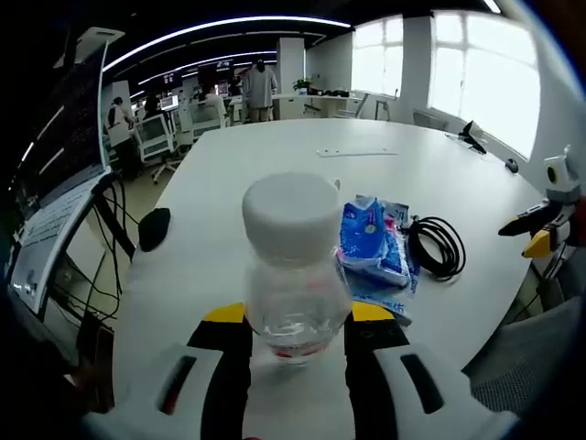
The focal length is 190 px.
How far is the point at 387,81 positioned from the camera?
280.5 cm

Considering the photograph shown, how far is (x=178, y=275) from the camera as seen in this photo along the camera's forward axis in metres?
0.233

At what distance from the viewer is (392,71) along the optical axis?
2.585 metres

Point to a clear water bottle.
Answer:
[293, 283]

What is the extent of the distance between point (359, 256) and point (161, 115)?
252.7 centimetres

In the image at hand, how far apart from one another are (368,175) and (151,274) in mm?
498

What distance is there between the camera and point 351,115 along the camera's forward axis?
247.7 cm

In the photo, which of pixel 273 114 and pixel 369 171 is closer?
pixel 369 171

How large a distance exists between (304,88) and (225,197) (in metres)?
3.551

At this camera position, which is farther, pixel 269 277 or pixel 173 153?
pixel 173 153

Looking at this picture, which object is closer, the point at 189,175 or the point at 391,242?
the point at 391,242

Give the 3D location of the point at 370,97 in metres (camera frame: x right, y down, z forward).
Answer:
(1.430, -2.432, 3.128)

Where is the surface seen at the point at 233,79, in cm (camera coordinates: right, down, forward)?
(-108.3, -230.0, 243.7)

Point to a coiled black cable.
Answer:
[438, 247]

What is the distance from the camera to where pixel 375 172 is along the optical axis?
462 millimetres

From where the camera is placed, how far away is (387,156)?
566 millimetres

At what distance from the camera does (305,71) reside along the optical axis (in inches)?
179.11

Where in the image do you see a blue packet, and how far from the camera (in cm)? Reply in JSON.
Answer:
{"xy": [371, 244], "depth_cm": 23.8}

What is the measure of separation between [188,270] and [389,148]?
0.710 metres

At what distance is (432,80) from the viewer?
1816 millimetres
